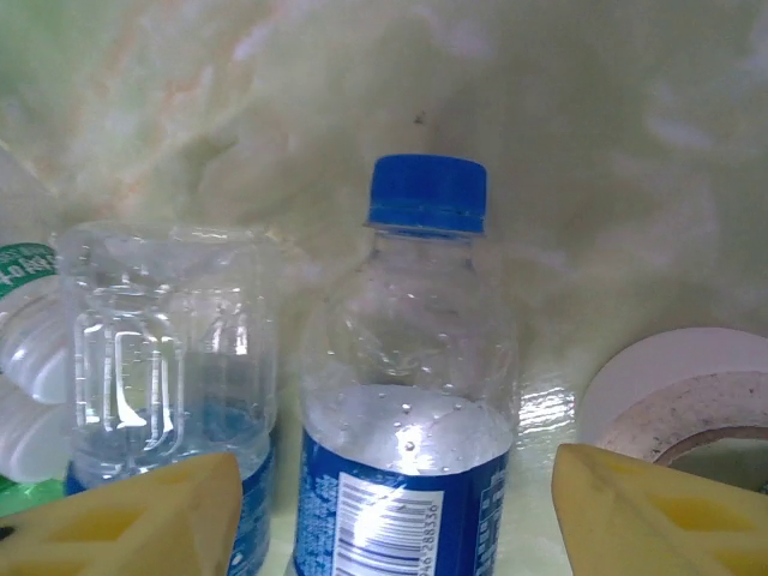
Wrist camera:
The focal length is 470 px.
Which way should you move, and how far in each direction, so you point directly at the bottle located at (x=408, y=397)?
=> Adjust 0.3 centimetres right and 0.3 centimetres up.
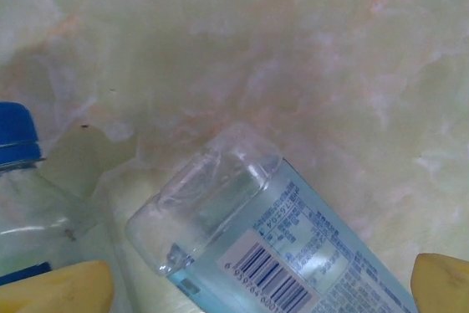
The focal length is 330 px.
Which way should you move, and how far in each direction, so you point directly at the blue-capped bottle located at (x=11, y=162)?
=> Adjust 8.4 centimetres left and 2.2 centimetres up.
